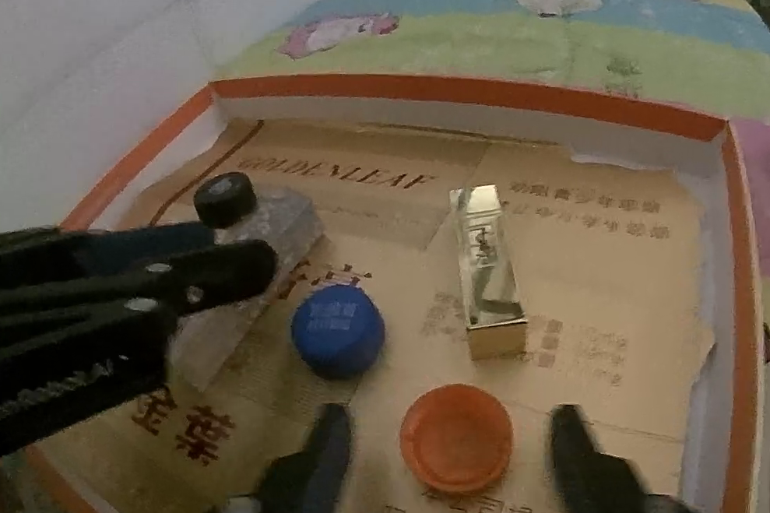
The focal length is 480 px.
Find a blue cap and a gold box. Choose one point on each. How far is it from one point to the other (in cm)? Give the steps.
Blue cap: at (335, 328), depth ~ 14.7 cm
Gold box: at (495, 317), depth ~ 13.8 cm
Offset across the image ~ 4.9 cm
Depth offset = 14.7 - 13.8 = 0.9 cm
Distance = sqrt(offset across the image**2 + depth offset**2) = sqrt(4.9**2 + 0.9**2) = 5.0 cm
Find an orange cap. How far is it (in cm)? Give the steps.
Pixel: (456, 433)
Edge pixels: (400, 439), (512, 439)
Size in the image = 512 - 400 = 112 px
True size ~ 3.0 cm
Depth = focal length * true size / size in the image = 480 * 3.0 / 112 = 12.9 cm
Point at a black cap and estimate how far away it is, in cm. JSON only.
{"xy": [227, 198], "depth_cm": 19.7}
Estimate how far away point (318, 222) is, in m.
0.184
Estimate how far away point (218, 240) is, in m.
0.197
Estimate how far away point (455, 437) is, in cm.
12.5
